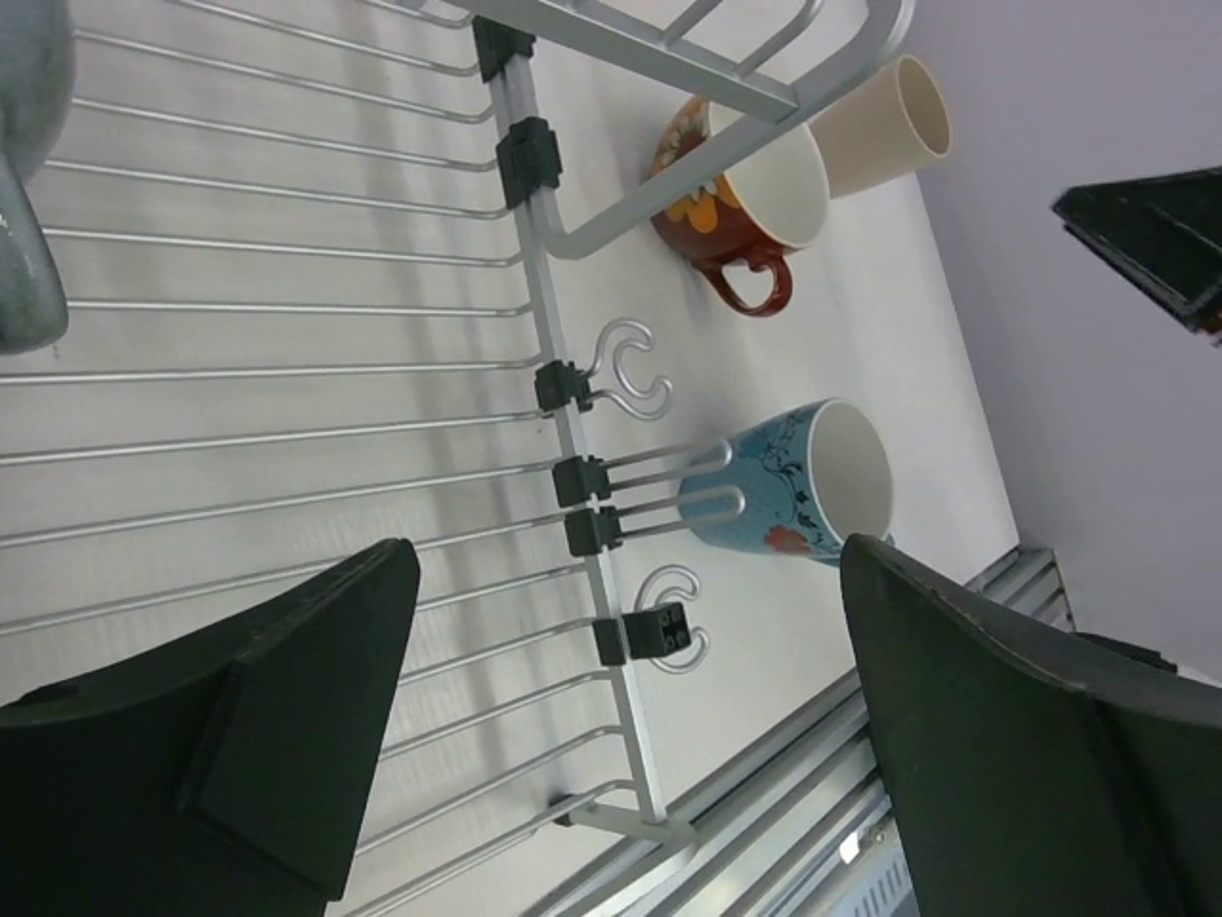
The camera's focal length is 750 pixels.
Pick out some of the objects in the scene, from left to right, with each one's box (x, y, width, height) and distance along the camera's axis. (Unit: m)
- metal dish rack: [0, 0, 911, 917]; 0.320 m
- brown floral mug: [651, 97, 180, 220]; 0.488 m
- blue floral cup: [680, 399, 214, 168]; 0.435 m
- beige cup: [811, 55, 140, 142]; 0.524 m

